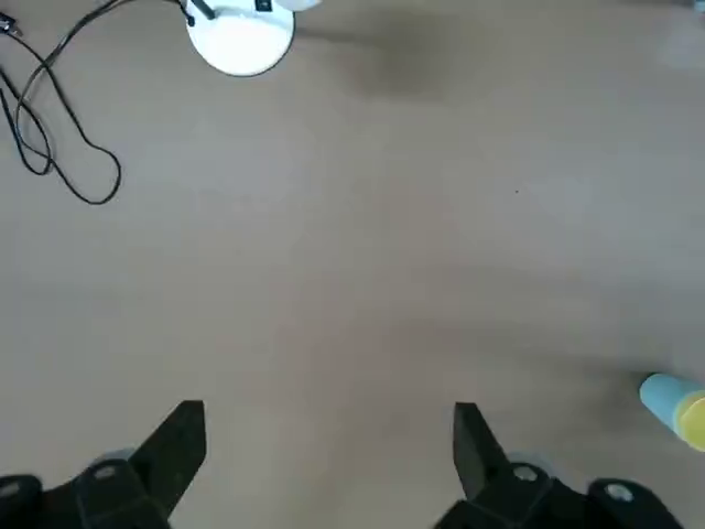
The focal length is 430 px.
From the camera, how far is the spot at (649, 262)? Reply in plain English.

Roughly 60.8 cm from the viewpoint.

how far is it the spot at (523, 488) to the spot at (44, 205)
Reply in plain English.

About 70.0 cm.

Please report the distance between the lens and the spot at (425, 322). Reply in plain English.

It's about 61.7 cm away.

The spot at (523, 488) or the spot at (44, 205), farther from camera? Reply in plain English.

The spot at (44, 205).

I'm trying to tell which is farther from the camera, the spot at (651, 503) or the spot at (522, 155). Reply in plain English.

The spot at (522, 155) is further away.

Next, the distance between the spot at (651, 503) and the spot at (589, 56). Reply in plain English.

It comes to 64.3 cm.

